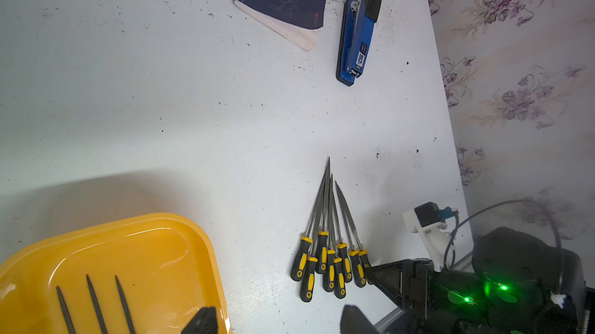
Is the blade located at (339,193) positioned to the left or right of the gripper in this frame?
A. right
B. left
A
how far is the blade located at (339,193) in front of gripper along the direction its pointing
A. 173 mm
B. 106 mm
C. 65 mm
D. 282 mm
D
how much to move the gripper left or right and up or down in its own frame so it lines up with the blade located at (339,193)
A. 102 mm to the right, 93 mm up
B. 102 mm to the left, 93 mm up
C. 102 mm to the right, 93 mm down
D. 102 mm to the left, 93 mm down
C
